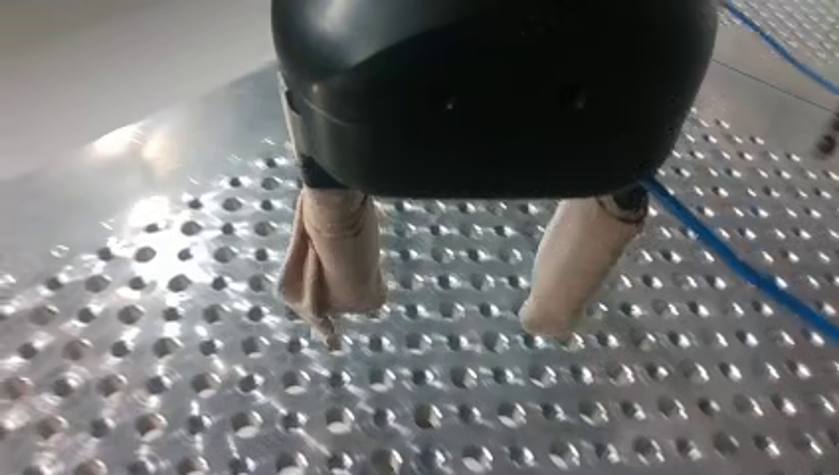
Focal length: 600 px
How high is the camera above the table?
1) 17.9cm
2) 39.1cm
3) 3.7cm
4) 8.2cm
1)

